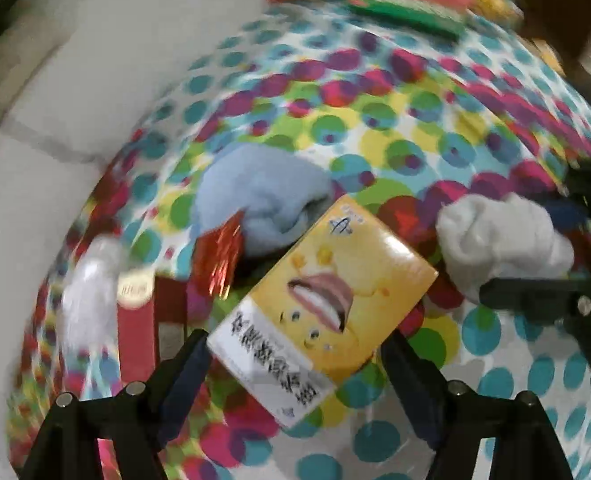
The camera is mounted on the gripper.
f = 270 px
camera to the spot at pixel (x=186, y=258) distance pls
Answer in centimetres. Answer: 15.8
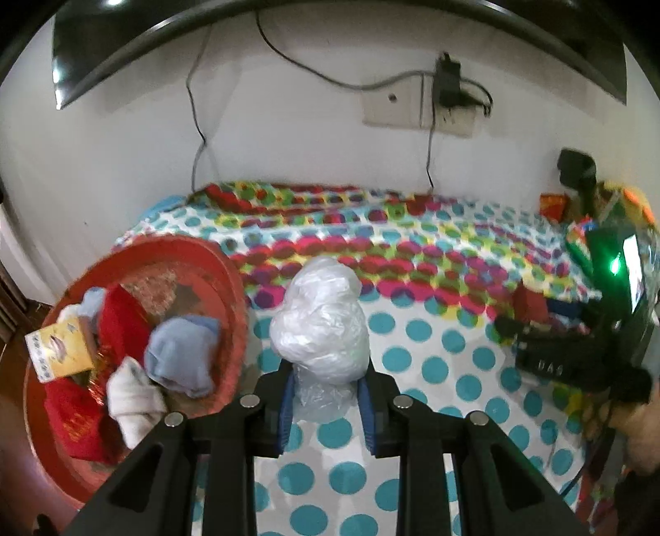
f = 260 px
camera to the spot at pixel (x=202, y=129) distance pls
Answer in centimetres. Answer: 33.2
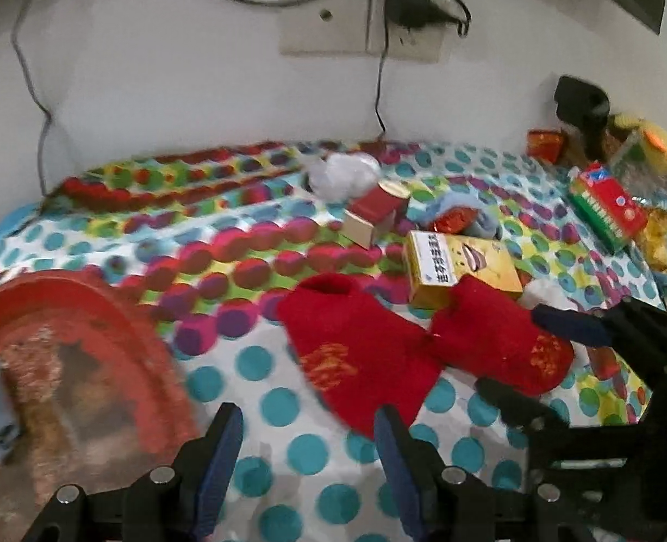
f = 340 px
camera to the spot at pixel (x=293, y=296) distance pls
Answer in centimetres. Answer: 17.2
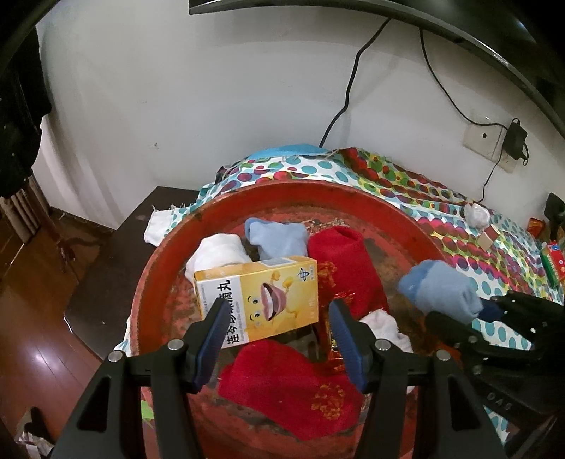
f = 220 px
camera to the spot at pixel (x=204, y=139) distance pls
Answer in centimetres. Answer: 45.2
